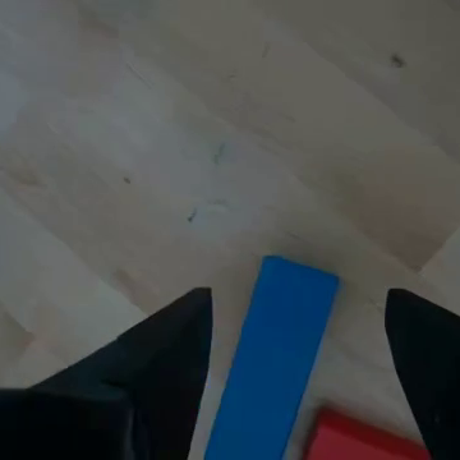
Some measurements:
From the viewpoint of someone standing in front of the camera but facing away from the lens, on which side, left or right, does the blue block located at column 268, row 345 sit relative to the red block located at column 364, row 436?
left
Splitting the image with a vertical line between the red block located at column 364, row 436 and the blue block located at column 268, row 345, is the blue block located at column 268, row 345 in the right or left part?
left
